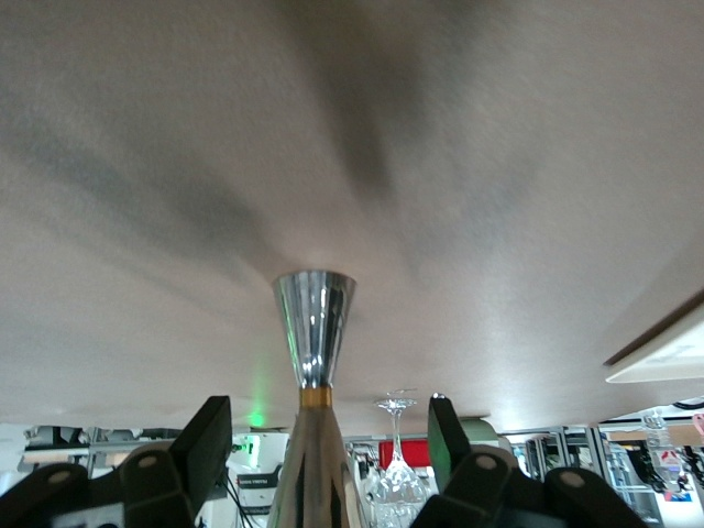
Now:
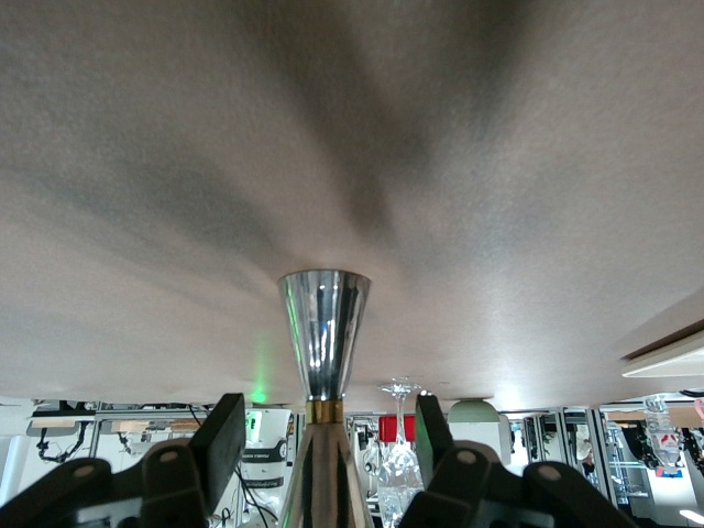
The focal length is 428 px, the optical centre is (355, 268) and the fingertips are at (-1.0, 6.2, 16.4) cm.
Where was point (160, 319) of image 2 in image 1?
[162, 326]
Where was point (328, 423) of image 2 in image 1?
[319, 407]
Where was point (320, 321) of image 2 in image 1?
[310, 315]
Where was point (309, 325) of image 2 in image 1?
[301, 319]
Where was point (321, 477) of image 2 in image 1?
[312, 460]
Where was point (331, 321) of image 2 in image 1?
[320, 314]
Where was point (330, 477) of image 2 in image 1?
[322, 461]
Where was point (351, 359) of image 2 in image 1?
[339, 351]
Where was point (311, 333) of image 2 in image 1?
[303, 327]
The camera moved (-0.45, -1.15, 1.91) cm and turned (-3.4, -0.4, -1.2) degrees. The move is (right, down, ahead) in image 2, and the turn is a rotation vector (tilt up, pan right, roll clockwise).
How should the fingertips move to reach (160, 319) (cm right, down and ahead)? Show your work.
Same point in image 1: (162, 326)
Lens distortion: small
Corrected for the turn = (162, 326) rotated by (3.4, 0.4, 1.2) degrees = (166, 296)
Disparity in y = 296 - 319 = -23 px
Pixels from centre = 296 - 268 = 28 px
Depth = (focal length · move down - pixels from centre · move ahead) / disparity = (428 · (-1.15) - 28 · 1.91) / (-23) = (-492.2 - 53.48) / (-23) = -545.68 / (-23) = 23.7 cm
Right of the camera = (x - centre x) · depth / focal length = (160 - 355) · 23.7 / 428 = -10.8 cm
Down from the camera = (y - centre y) · depth / focal length = (319 - 268) · 23.7 / 428 = 2.8 cm
Offset = (right, down, depth) - fingertips = (-10.8, 2.8, 23.7) - (-1.0, 6.2, 16.4) = (-9.8, -3.4, 7.3) cm
Between the fingers? no
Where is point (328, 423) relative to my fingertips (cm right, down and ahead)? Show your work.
Same point in image 1: (319, 407)
Lens distortion: small
Corrected for the turn = (319, 407) rotated by (3.4, 0.4, 1.2) degrees = (320, 379)
Disparity in y = 379 - 423 = -44 px
Pixels from centre = 379 - 268 = 111 px
Depth = (focal length · move down - pixels from centre · move ahead) / disparity = (428 · (-1.15) - 111 · 1.91) / (-44) = (-492.2 - 212.01) / (-44) = -704.21 / (-44) = 16.0 cm
Right of the camera = (x - centre x) · depth / focal length = (328 - 355) · 16.0 / 428 = -1.0 cm
Down from the camera = (y - centre y) · depth / focal length = (423 - 268) · 16.0 / 428 = 5.8 cm
Offset = (right, down, depth) - fingertips = (-1.0, 5.8, 16.0) - (-1.0, 6.2, 16.4) = (0.0, -0.4, -0.4) cm
Between the fingers? yes
